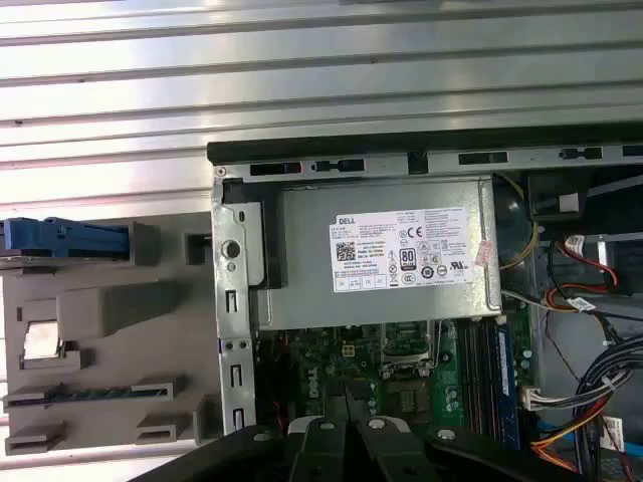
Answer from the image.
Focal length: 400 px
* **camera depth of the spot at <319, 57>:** 38.8 cm
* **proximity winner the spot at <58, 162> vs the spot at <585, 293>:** The spot at <585, 293>
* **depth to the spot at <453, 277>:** 22.1 cm
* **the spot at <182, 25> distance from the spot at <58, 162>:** 17.8 cm
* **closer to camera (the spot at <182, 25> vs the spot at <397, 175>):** The spot at <397, 175>
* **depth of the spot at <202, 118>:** 38.3 cm
